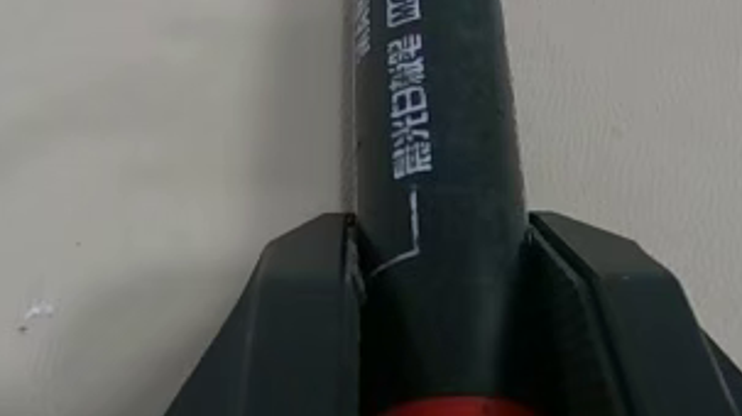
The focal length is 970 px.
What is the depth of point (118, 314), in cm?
10.9
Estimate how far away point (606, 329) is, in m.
0.072
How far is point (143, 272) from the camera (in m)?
0.112
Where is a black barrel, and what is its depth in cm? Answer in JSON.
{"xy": [439, 182], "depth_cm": 9.4}
